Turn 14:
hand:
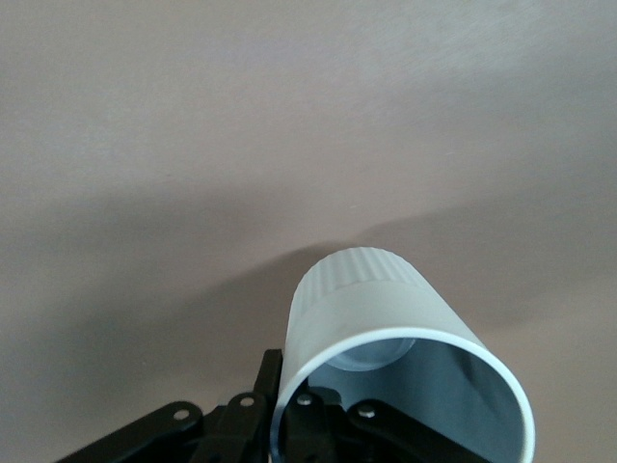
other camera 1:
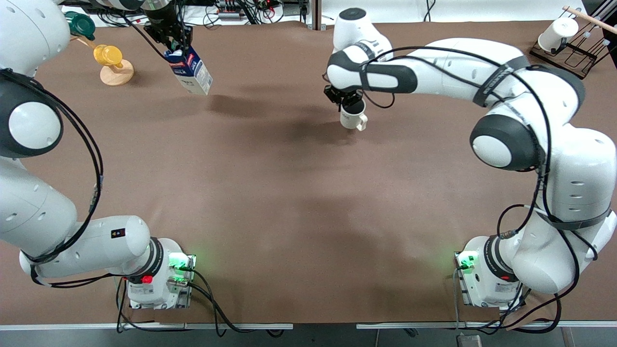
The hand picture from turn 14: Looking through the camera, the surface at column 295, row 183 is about 9.5 inches away.
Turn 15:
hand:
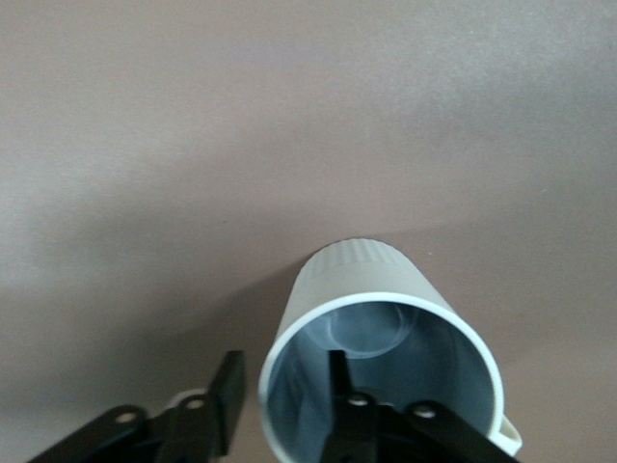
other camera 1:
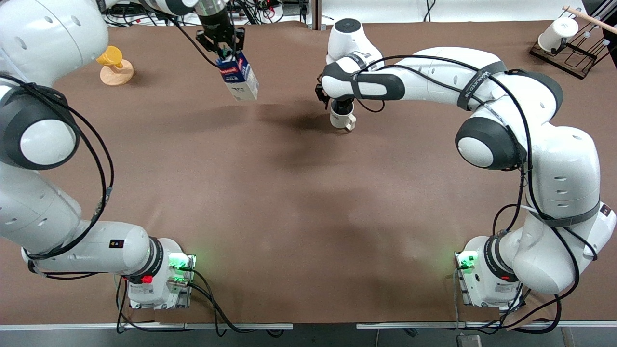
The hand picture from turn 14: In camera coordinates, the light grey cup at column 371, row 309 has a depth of 5.0 inches.
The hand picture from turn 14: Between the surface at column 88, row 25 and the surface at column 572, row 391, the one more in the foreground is the surface at column 88, row 25.
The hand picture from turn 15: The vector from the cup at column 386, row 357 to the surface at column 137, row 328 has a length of 6.1 inches.
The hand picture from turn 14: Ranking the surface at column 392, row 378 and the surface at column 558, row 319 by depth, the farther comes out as the surface at column 558, row 319.
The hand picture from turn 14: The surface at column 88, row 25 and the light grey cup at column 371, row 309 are 8.9 inches apart.
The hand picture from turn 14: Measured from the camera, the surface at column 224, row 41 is 8.6 inches away.
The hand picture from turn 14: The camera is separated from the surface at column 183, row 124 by 9.0 inches.
